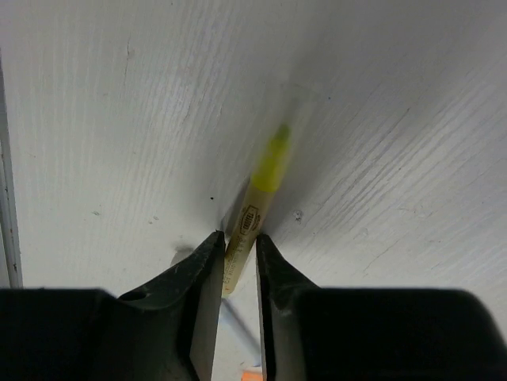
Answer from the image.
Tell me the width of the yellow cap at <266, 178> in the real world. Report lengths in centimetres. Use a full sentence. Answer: A gripper closing on the yellow cap at <266, 178> needs an opening of about 1.0 centimeters.
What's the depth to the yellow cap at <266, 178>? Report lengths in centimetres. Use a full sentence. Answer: The distance from the camera to the yellow cap at <266, 178> is 12.7 centimeters.
